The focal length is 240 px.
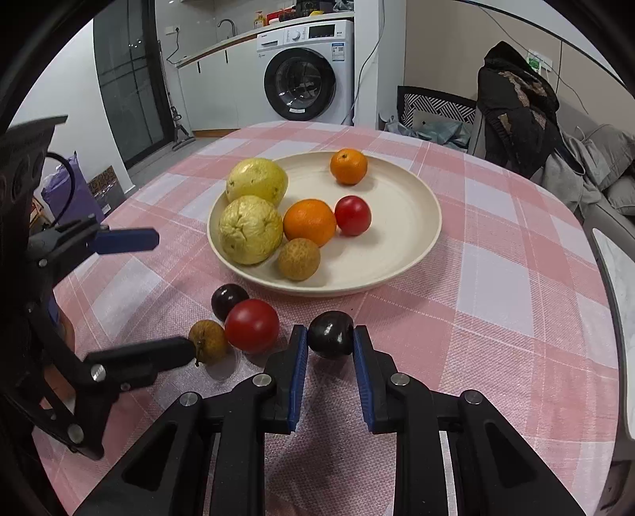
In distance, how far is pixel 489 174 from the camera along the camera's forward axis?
0.950 ft

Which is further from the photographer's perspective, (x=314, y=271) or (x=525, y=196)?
(x=525, y=196)

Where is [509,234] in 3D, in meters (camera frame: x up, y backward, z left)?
(0.040, -0.201, -0.191)

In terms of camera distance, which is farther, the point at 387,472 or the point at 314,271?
the point at 314,271

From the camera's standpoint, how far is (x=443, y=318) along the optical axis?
146mm

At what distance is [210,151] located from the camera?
371 mm

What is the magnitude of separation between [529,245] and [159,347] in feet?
1.027

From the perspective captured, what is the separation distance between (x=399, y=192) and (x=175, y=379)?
249mm

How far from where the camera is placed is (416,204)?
8.25 inches

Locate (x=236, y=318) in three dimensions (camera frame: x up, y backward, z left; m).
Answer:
(-0.024, -0.120, 0.048)

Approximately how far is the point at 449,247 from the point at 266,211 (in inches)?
5.92

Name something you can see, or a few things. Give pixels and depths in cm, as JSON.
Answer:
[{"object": "counter", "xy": [495, 301], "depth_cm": 15.2}, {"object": "small dark purple round plum", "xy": [330, 334], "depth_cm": 11.3}, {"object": "wide cream round plate", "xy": [420, 237], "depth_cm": 17.9}]

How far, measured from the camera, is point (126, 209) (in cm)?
26.9

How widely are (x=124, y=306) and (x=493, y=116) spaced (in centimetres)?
101.9

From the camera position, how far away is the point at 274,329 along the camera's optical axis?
126 millimetres

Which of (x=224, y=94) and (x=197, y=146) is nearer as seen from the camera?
(x=224, y=94)

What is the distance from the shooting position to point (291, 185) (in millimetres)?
247

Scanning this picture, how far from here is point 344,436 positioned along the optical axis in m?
0.104
